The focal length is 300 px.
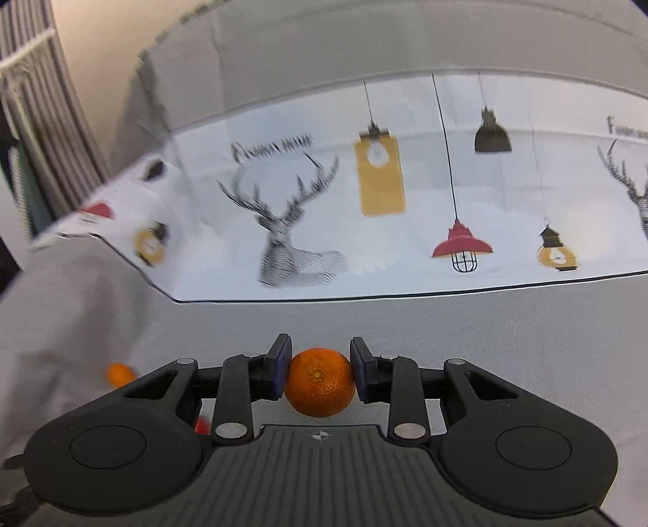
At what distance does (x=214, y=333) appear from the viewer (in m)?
0.364

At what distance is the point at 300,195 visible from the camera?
0.436m

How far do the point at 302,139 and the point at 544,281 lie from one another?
1.247 feet

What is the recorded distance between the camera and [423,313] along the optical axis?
0.316 m

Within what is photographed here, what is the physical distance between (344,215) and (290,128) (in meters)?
0.154

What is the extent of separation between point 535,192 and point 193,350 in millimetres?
502

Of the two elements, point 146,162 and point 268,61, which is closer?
point 268,61

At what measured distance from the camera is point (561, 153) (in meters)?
0.310

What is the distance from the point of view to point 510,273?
317mm

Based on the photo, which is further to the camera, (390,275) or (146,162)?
(146,162)

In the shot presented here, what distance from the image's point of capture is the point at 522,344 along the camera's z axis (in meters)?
0.248

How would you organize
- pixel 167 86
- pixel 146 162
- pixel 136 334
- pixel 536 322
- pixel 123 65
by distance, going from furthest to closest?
1. pixel 123 65
2. pixel 146 162
3. pixel 167 86
4. pixel 136 334
5. pixel 536 322

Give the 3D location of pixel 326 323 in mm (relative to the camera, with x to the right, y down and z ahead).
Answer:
(5, 57, 339)

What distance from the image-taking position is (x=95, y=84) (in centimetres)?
57.9

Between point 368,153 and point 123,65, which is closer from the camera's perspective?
point 368,153

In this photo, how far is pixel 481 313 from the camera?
11.49 inches

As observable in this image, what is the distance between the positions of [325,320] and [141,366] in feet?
0.841

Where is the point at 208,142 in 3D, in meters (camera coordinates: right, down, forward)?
(-0.183, -0.210, 0.435)

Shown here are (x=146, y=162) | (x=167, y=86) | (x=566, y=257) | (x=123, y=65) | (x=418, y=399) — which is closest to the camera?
(x=418, y=399)

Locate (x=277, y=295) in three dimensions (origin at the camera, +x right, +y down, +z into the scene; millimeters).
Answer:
(-58, 30, 390)

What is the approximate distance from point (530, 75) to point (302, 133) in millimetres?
361

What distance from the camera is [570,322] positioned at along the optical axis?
24.3cm

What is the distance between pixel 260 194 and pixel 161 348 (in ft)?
0.890
